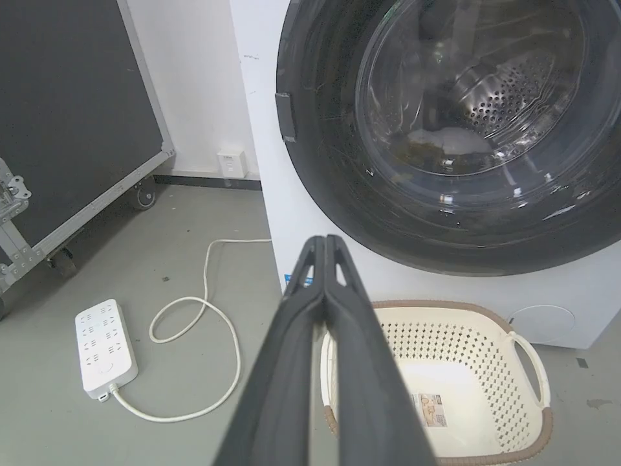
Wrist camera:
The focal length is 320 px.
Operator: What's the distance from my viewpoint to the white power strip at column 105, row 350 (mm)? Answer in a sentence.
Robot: In this image, the depth of the white power strip at column 105, row 350 is roughly 657 mm.
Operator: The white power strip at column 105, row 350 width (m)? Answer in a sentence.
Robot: The width of the white power strip at column 105, row 350 is 0.103 m.
